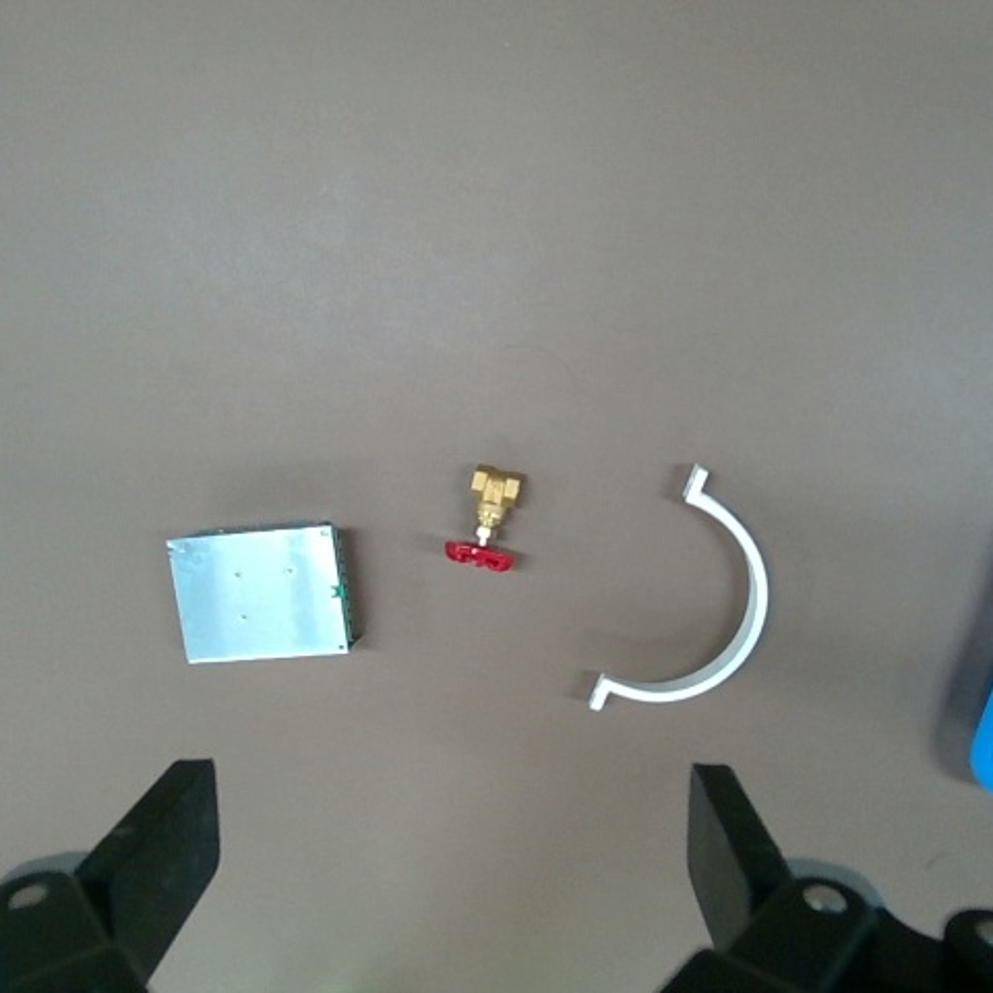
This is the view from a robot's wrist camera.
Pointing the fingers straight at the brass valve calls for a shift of 0.2 cm right and 3.8 cm up.
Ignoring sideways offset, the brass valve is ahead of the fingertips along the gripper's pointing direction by 42.9 cm.
